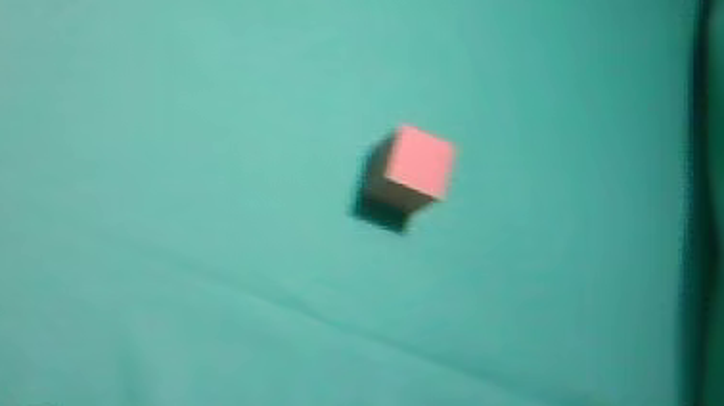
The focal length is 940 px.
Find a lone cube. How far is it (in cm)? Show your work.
Pixel: (410, 167)
Edges: (396, 208), (426, 133)
Apparent span = √((426 - 396)² + (208 - 133)²) = 81 px
Physical span ≈ 4.0 cm
Distance = focal length · physical span / apparent span = 940 · 4.0 / 81 = 46.4 cm
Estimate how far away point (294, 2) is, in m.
0.481
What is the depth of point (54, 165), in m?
0.407
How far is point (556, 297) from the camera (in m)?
0.493
